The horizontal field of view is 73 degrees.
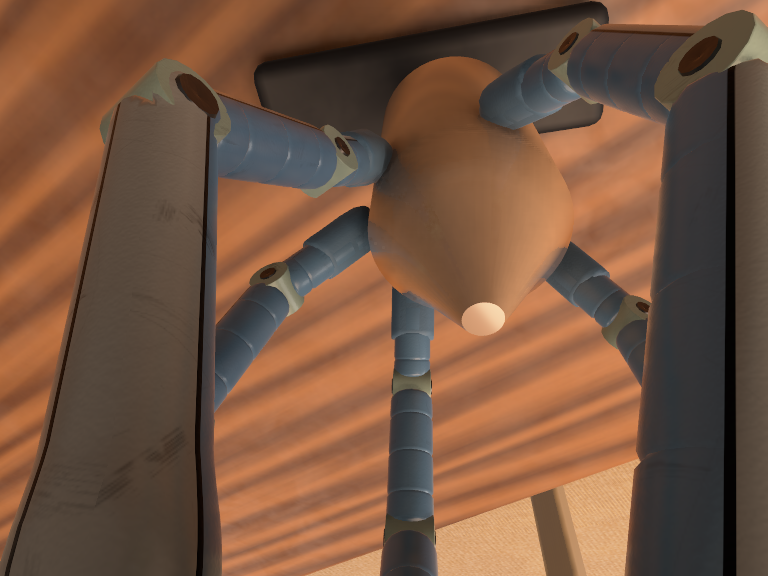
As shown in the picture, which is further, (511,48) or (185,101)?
(511,48)

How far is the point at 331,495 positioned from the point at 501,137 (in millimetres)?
453

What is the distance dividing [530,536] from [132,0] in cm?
139.4

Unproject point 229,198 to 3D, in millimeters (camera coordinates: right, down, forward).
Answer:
(-97, -56, 327)

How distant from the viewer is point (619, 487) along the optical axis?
1178mm

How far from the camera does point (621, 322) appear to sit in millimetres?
150

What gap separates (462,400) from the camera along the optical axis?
423 mm

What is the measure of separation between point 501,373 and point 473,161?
0.968 ft

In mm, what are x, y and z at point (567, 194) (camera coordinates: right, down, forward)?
(51, -26, 144)

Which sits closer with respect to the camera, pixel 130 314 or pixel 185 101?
pixel 130 314

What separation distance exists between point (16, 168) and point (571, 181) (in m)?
0.340

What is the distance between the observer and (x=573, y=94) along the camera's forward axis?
11.7 cm

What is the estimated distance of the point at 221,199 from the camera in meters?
0.328

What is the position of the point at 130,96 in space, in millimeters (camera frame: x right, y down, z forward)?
(-36, -27, 73)

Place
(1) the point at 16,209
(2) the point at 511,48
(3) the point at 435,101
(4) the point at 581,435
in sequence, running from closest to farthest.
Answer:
(3) the point at 435,101, (2) the point at 511,48, (1) the point at 16,209, (4) the point at 581,435

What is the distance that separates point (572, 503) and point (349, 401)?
101.0cm

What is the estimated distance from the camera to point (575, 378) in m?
0.403

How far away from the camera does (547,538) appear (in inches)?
28.99

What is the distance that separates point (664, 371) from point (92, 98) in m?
0.333

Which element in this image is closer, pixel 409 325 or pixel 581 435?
pixel 409 325

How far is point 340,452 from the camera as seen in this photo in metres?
0.470

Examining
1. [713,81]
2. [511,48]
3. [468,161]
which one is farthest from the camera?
[511,48]

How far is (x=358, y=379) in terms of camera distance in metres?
0.415
